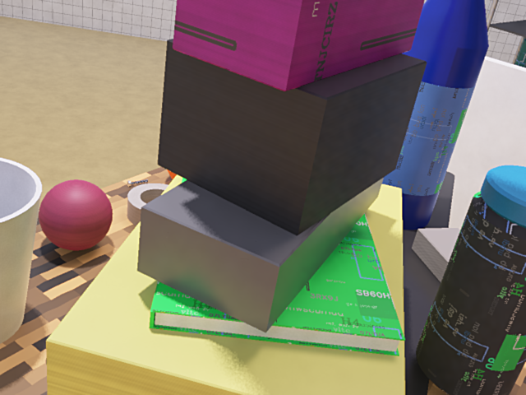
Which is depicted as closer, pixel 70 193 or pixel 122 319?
pixel 122 319

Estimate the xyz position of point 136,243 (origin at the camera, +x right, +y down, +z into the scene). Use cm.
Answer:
(-7.5, 2.7, 34.8)

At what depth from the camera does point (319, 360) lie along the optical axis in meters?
0.287

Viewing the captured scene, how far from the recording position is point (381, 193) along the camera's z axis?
1.500 feet

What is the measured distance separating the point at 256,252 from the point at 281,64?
0.274ft

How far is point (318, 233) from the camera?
0.303m

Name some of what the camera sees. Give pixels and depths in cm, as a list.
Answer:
- box (285, 135): 26.9 cm

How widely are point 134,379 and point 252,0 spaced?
0.576 feet

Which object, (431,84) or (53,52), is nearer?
(431,84)

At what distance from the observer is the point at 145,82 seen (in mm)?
2755

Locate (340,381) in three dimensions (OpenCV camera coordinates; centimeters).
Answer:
(3.6, 8.6, 27.7)

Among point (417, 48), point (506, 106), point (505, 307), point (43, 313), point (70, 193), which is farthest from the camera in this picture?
point (506, 106)

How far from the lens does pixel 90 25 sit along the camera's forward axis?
337.7cm

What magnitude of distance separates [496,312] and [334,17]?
0.693 ft

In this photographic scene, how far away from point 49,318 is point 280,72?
0.262m

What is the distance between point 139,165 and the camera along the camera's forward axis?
2018 millimetres

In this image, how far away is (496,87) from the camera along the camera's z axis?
835 millimetres

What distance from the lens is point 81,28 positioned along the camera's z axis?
11.094 ft
